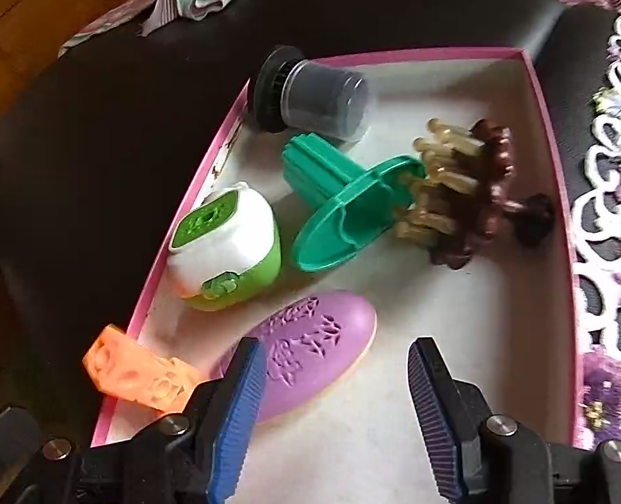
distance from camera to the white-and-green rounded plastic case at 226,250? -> 16.2 centimeters
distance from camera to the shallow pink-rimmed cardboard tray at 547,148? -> 16.3 centimeters
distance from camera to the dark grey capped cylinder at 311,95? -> 21.8 centimeters
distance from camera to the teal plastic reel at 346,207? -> 17.4 centimeters
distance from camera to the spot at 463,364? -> 15.3 centimeters
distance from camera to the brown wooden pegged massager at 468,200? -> 13.9 centimeters
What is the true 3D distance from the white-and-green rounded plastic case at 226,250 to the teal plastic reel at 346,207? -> 5.4 centimeters
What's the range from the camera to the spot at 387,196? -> 18.3 centimeters
